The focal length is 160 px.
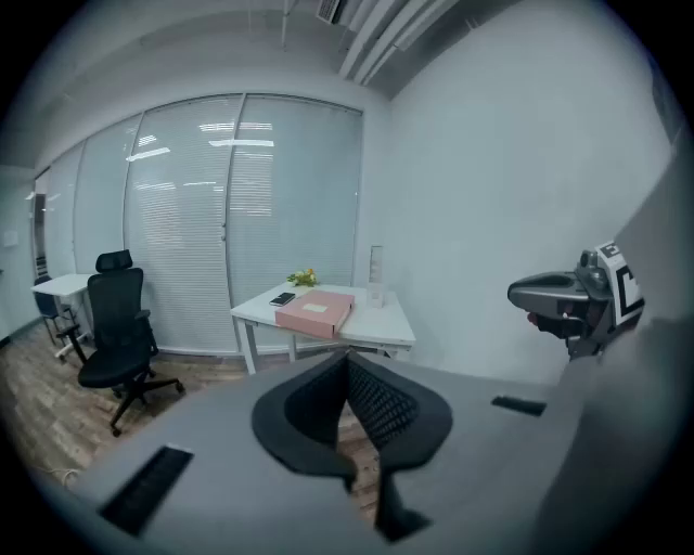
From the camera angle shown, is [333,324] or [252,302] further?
[252,302]

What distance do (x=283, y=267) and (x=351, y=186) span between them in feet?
3.04

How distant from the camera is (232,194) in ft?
3.53

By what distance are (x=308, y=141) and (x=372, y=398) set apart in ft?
5.44

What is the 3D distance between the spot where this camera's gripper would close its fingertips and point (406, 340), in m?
0.55

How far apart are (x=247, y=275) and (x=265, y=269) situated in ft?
0.52

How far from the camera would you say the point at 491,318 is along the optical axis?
584mm

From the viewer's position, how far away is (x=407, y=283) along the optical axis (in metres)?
1.20

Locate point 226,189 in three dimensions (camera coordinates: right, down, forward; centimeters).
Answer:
(-94.7, -67.8, 103.5)

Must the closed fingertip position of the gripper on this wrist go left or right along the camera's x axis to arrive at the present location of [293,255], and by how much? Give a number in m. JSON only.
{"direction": "left", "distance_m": 0.452}

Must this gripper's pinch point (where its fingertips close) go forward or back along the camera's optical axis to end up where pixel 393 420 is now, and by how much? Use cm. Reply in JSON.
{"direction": "back", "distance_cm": 5.0}

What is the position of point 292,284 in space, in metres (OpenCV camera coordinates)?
(-0.363, 0.066, 1.071)

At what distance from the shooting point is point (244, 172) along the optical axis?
3.495ft

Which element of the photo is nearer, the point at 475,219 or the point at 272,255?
the point at 475,219

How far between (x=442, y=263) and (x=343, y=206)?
942 millimetres

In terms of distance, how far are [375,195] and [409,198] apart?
0.36 m

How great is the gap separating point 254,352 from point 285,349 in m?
0.73

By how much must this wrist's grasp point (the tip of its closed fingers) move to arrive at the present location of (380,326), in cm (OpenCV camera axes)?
(13.4, 16.5, 54.8)

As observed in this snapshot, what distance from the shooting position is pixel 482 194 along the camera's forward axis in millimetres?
615

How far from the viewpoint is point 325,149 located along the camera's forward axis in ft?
3.98

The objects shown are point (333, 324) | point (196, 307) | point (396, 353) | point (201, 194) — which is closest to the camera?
point (333, 324)

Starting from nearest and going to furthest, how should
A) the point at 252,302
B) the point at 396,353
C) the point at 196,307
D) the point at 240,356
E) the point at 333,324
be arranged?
the point at 333,324, the point at 396,353, the point at 252,302, the point at 196,307, the point at 240,356

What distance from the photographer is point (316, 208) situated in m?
1.31

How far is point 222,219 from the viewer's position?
1079 mm

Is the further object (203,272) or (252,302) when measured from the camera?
(203,272)

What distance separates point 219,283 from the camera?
1.17 m

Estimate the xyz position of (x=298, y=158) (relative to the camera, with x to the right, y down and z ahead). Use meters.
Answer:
(-0.395, -0.970, 1.170)
